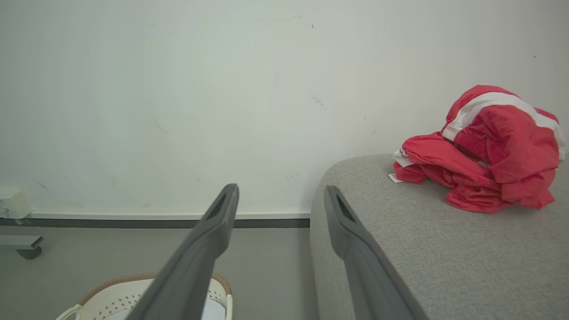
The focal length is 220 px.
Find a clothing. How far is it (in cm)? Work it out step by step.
Pixel: (484, 151)
Edge pixels: (460, 209), (510, 91)
Apparent size = √((510 − 460)² + (209 − 91)²) = 128 px
Physical size ≈ 17.1 cm
Distance from the camera = focal length × physical size ÷ apparent size = 220 × 17.1 ÷ 128 = 29.4 cm
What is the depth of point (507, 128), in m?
0.245
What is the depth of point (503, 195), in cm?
25.0
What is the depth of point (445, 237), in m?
0.256
